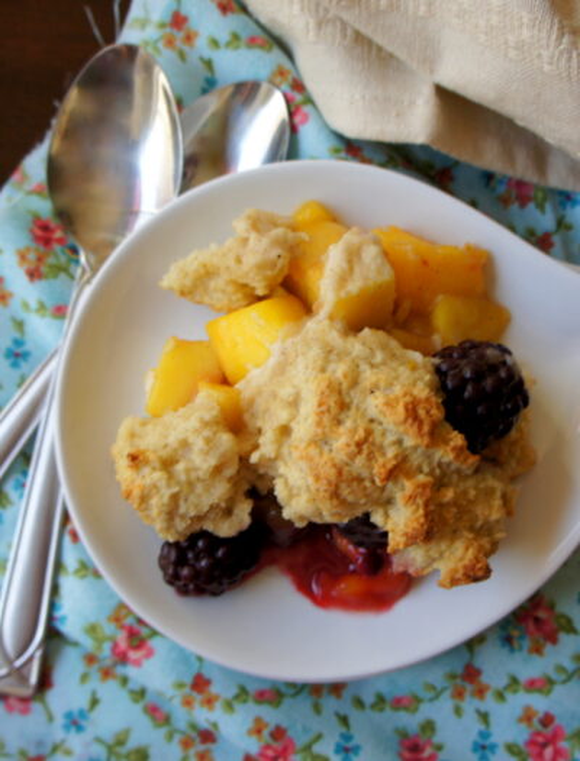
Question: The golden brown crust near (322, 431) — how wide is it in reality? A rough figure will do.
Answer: 0.08 metres

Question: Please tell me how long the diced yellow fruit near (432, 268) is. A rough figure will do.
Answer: 0.03 metres

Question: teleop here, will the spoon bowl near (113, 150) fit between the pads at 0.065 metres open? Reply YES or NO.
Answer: YES

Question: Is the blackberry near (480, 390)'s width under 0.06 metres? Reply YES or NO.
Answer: YES

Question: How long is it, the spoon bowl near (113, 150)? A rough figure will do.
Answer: 0.07 metres

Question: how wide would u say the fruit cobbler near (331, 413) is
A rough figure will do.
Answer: 0.10 metres

